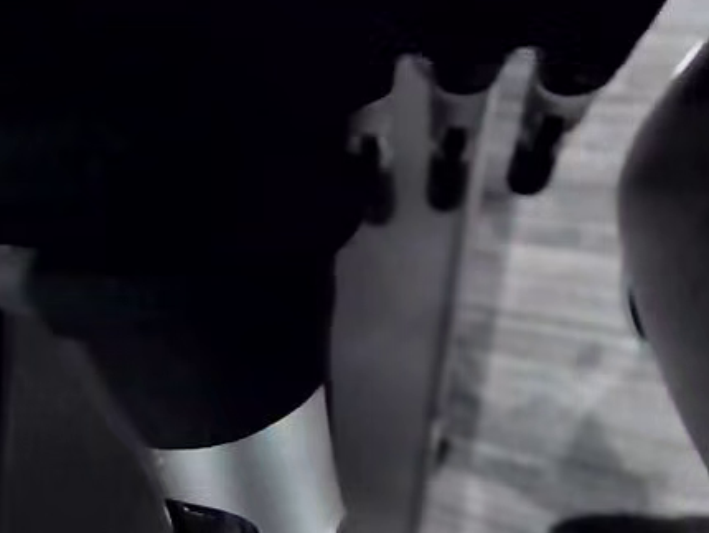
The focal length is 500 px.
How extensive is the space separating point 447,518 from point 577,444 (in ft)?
0.626

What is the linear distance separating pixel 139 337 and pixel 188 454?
19mm

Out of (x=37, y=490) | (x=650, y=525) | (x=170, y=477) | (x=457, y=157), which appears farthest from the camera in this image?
(x=650, y=525)

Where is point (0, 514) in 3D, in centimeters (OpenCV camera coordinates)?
(-6.9, 4.9, 10.6)

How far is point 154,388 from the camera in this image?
66 millimetres

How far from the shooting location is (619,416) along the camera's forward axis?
51.8cm

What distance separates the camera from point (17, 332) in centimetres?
8.0

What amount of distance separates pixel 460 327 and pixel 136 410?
0.544 meters

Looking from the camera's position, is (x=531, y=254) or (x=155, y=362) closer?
(x=155, y=362)

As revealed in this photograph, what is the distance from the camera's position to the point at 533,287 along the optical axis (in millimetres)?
550

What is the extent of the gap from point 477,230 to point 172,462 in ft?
1.761

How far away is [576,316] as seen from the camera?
1.746 ft

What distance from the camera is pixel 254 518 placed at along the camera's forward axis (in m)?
0.075

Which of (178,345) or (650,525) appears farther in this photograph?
(650,525)

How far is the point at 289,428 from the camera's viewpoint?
0.073 meters

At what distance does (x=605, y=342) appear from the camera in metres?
0.520

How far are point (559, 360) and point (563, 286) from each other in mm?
85

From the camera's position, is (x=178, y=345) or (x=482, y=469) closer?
(x=178, y=345)

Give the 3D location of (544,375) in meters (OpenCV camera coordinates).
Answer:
(0.219, 0.125, 0.550)

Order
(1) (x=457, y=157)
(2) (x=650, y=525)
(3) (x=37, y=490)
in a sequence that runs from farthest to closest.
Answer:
1. (2) (x=650, y=525)
2. (1) (x=457, y=157)
3. (3) (x=37, y=490)

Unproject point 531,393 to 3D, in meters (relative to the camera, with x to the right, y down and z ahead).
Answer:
(0.206, 0.147, 0.558)

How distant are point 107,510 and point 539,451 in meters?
0.539

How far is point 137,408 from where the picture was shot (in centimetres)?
6.8
